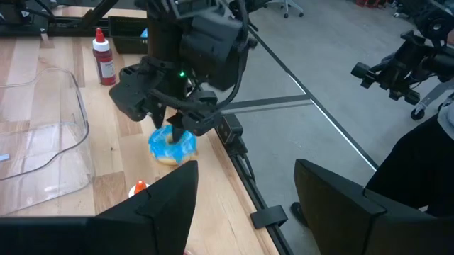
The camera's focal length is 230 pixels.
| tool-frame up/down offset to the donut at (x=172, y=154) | 117 mm down |
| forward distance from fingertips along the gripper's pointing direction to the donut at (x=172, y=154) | 254 mm |
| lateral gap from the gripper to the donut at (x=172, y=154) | 105 mm left |
